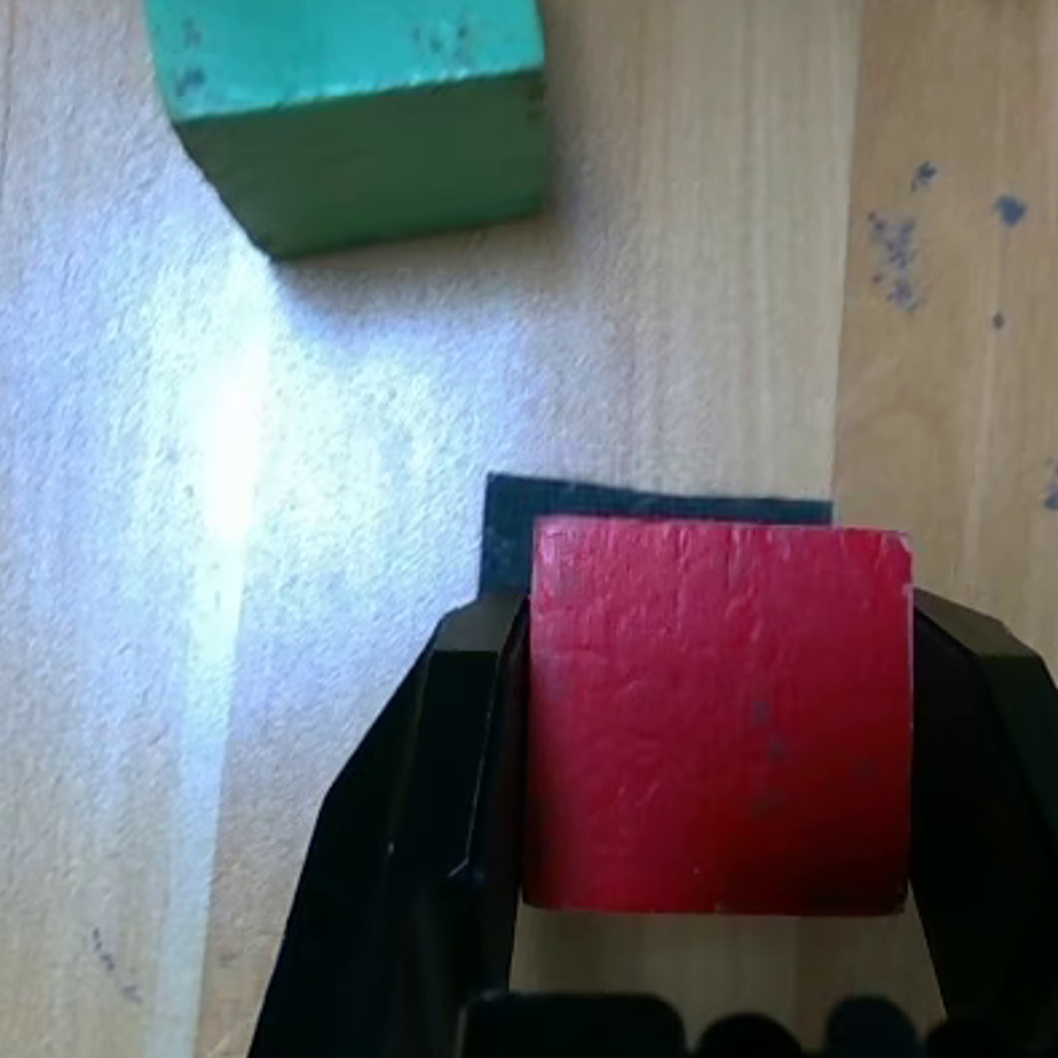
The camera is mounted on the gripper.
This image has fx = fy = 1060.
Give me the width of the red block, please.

approximately 4 centimetres

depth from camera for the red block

approximately 11 centimetres

